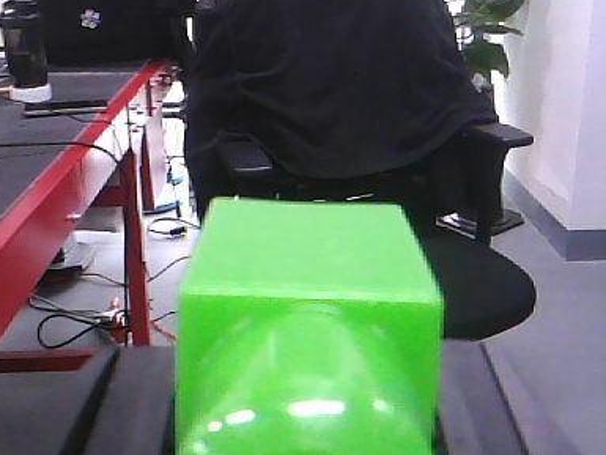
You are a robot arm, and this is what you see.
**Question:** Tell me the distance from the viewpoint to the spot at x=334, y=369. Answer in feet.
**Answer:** Relative to the camera, the spot at x=334, y=369 sits at a depth of 0.3 feet.

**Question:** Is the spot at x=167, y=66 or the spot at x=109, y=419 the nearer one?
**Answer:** Between the spot at x=167, y=66 and the spot at x=109, y=419, the one more in the foreground is the spot at x=109, y=419.

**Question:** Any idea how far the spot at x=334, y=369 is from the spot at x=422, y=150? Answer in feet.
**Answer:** A straight line from the spot at x=334, y=369 to the spot at x=422, y=150 would be 5.3 feet long.

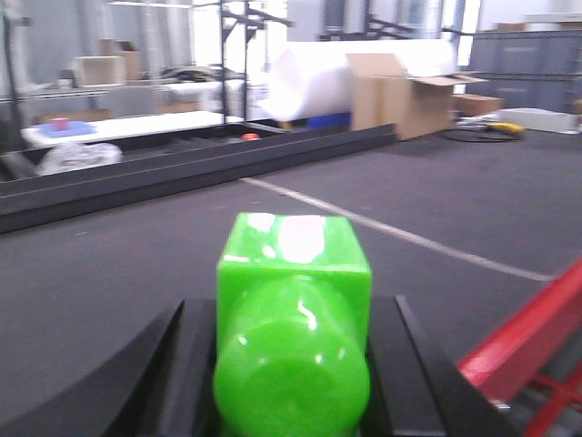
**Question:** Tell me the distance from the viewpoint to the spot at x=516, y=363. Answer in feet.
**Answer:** Relative to the camera, the spot at x=516, y=363 sits at a depth of 1.9 feet.

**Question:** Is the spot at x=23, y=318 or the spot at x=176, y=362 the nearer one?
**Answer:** Between the spot at x=23, y=318 and the spot at x=176, y=362, the one more in the foreground is the spot at x=176, y=362.

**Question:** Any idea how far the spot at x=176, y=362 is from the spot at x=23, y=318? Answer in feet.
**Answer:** A straight line from the spot at x=176, y=362 to the spot at x=23, y=318 would be 2.3 feet long.

